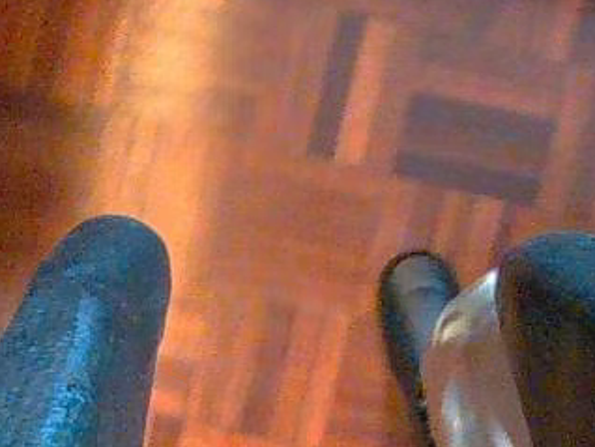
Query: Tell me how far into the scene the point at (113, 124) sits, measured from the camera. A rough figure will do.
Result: Looks like 27 inches.
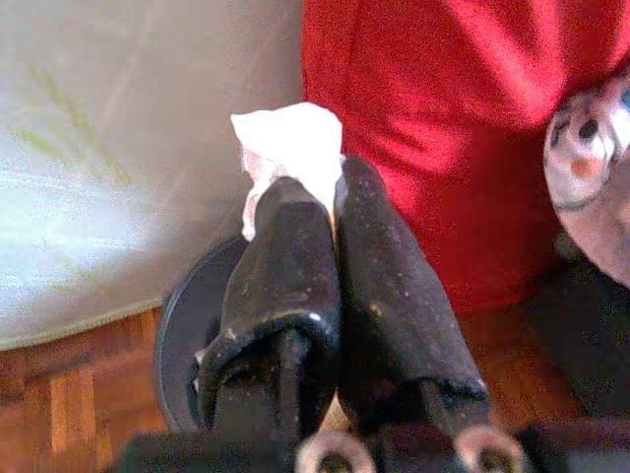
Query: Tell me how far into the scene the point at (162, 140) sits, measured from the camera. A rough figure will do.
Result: Looks like 17 inches.
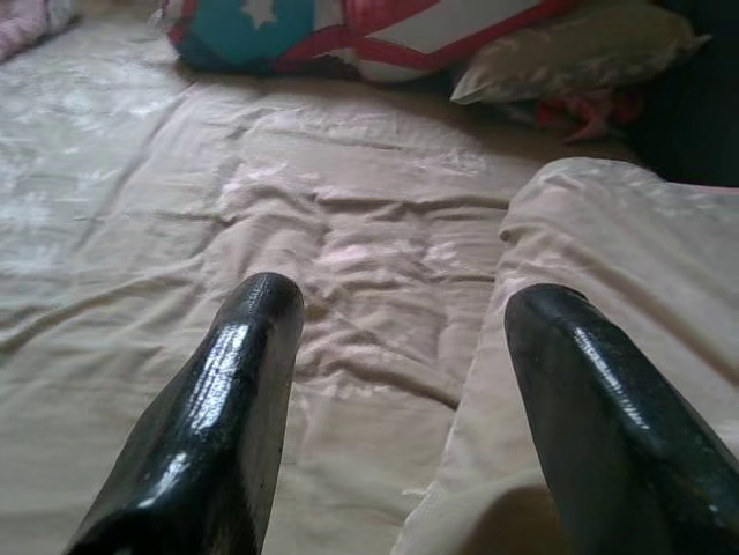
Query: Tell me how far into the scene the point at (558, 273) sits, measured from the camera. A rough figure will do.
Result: Looks like 19 inches.
